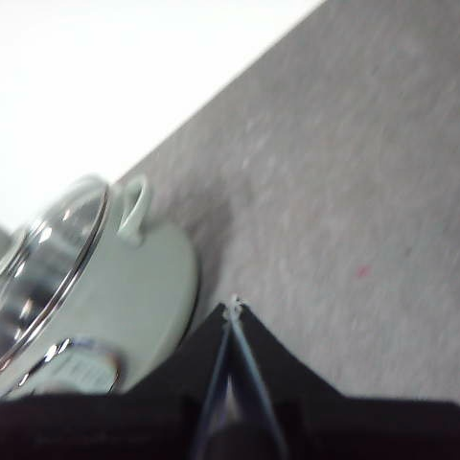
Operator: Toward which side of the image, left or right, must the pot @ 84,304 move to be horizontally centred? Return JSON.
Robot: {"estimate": "right"}
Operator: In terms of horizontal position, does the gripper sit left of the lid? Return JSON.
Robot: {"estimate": false}
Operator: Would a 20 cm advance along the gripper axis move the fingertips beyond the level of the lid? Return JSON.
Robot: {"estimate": false}
